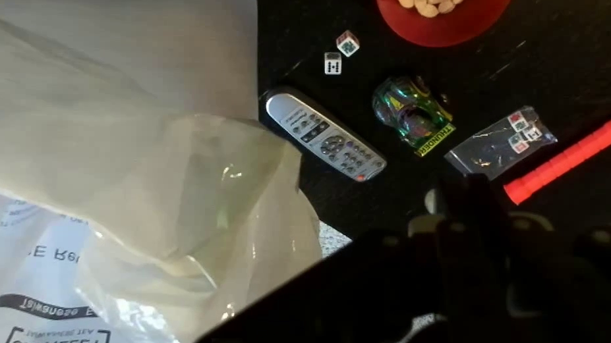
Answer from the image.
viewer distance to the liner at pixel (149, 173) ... 16 cm
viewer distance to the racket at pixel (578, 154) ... 59 cm
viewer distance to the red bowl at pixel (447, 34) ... 45 cm
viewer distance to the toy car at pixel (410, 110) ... 49 cm
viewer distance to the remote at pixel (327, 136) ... 53 cm
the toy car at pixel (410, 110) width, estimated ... 5 cm
